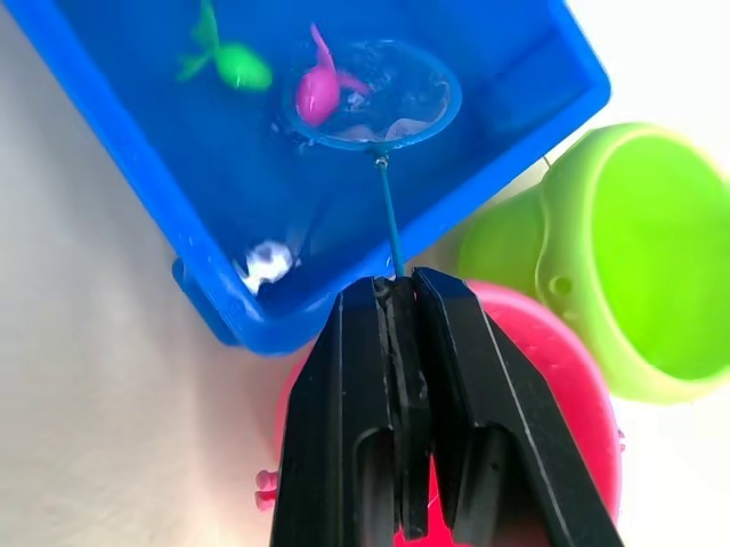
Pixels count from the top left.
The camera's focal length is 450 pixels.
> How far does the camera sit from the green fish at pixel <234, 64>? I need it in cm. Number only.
18.4
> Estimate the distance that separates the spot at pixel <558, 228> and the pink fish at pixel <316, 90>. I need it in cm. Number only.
11.2
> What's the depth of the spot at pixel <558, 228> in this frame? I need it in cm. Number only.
17.8
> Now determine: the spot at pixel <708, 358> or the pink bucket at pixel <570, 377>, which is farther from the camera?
spot at pixel <708, 358>
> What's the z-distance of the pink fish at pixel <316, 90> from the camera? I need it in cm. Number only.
18.7
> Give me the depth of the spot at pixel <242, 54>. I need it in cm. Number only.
18.5
